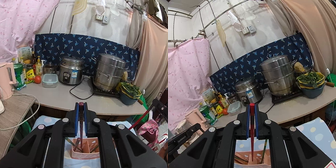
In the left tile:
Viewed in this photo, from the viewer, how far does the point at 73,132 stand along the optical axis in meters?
0.06

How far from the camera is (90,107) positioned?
1.870 feet

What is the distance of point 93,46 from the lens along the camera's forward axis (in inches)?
34.08

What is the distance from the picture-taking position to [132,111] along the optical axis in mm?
600

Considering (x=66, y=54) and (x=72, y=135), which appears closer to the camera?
(x=72, y=135)

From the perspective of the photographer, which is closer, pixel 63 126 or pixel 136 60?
pixel 63 126

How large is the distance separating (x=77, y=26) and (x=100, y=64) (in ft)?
2.13

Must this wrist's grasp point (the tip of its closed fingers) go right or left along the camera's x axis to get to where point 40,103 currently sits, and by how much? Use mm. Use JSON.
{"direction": "left", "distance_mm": 296}

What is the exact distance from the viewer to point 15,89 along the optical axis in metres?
0.51

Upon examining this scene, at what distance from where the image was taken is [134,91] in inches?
22.81

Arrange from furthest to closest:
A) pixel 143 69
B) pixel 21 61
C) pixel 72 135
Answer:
pixel 143 69
pixel 21 61
pixel 72 135

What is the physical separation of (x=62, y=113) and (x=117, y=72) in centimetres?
55.6

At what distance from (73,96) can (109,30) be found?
38.07 inches

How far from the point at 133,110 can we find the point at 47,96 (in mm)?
766

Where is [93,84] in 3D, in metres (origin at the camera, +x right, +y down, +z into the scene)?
(0.096, 0.003, 0.802)

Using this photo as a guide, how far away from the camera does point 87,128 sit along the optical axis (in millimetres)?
69

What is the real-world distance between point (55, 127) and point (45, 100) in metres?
0.53

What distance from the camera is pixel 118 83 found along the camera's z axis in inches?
28.64

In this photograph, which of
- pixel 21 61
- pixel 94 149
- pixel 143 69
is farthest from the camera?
pixel 143 69

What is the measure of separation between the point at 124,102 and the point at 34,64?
1.04 m

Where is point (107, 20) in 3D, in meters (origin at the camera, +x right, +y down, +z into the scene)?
(0.328, -0.850, 0.772)

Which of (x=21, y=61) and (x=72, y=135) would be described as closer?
(x=72, y=135)

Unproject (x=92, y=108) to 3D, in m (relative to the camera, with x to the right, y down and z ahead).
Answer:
(0.064, 0.178, 0.563)

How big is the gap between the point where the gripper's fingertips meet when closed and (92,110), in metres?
0.45

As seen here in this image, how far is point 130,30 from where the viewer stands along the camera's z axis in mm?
809

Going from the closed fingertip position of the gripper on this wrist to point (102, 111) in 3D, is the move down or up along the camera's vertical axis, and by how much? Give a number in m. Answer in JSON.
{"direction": "down", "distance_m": 0.165}

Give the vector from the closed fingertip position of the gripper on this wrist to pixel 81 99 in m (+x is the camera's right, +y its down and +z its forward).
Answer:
(-0.014, 0.089, 0.499)
